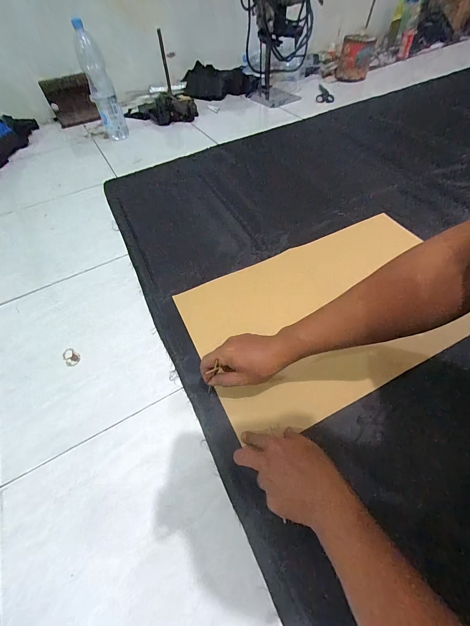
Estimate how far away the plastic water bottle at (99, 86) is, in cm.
97.7
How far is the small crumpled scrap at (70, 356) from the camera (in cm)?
52.2
